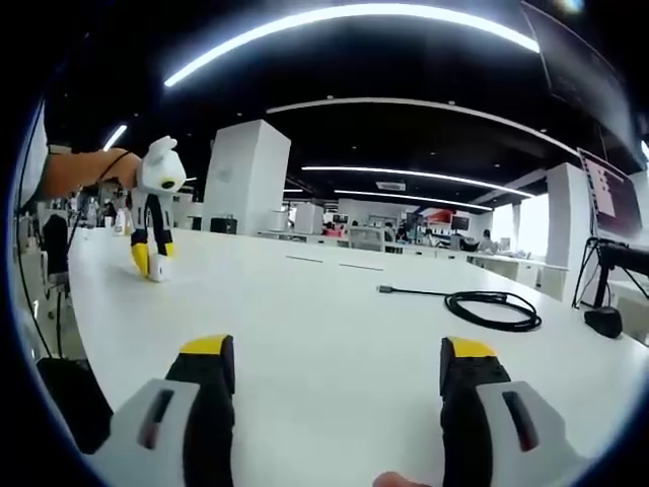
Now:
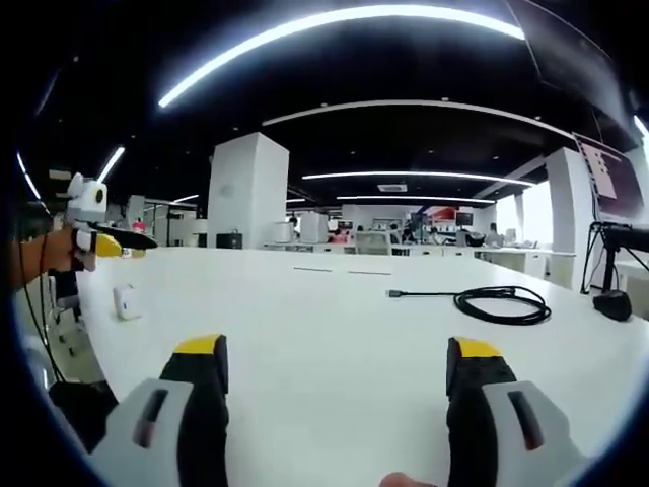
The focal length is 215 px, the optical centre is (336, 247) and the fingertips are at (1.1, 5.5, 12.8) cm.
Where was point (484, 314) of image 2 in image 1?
[475, 317]
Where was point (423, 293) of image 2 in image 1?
[414, 291]
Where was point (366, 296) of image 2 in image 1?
[359, 291]
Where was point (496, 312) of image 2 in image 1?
[487, 317]
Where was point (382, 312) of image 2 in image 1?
[375, 309]
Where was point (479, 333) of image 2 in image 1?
[469, 335]
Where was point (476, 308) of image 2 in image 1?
[467, 311]
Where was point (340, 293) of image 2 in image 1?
[330, 285]
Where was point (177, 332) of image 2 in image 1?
[176, 320]
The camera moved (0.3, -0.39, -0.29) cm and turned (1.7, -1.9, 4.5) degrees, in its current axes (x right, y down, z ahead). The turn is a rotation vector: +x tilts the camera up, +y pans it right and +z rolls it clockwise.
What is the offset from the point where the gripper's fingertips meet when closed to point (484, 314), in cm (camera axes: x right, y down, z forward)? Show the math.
In image 1: (475, 317)
Lens distortion: too large to triangulate
Depth by eye ≈ 21.4 cm
Right of the camera ≈ 18.5 cm
Down from the camera ≈ 8.3 cm
From the fingertips = (right, down, depth) − fingertips = (18.5, 8.3, 21.4) − (1.1, 5.5, 12.8) = (17.4, 2.8, 8.6) cm
Would closing now pinch that exact spot? no
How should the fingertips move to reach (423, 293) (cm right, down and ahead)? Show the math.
In image 1: (414, 291)
Lens distortion: small
Without the rotation = (414, 291) rotated by (-1.7, 1.9, -4.5) degrees = (426, 292)
Disparity in x = 426 − 423 = 3 px, too small to triangulate
Depth by eye ≈ 34.4 cm
Right of the camera ≈ 15.0 cm
Down from the camera ≈ 7.9 cm
From the fingertips = (right, down, depth) − fingertips = (15.0, 7.9, 34.4) − (1.1, 5.5, 12.8) = (13.9, 2.4, 21.6) cm
Would closing now pinch that exact spot? no
